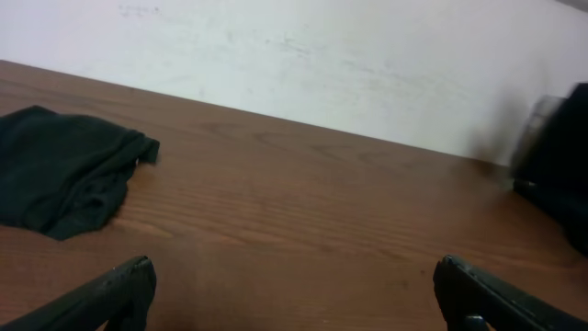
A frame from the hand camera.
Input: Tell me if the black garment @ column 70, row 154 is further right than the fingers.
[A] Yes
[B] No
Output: [B] No
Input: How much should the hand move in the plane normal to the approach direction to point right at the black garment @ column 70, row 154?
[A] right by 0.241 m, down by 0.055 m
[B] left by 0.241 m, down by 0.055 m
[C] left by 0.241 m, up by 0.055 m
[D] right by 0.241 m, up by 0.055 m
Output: [B] left by 0.241 m, down by 0.055 m
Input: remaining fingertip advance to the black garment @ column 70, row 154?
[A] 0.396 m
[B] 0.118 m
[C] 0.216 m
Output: [C] 0.216 m
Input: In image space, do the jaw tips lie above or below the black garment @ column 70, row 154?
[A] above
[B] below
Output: [B] below
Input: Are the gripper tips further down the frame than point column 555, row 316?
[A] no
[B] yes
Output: [A] no
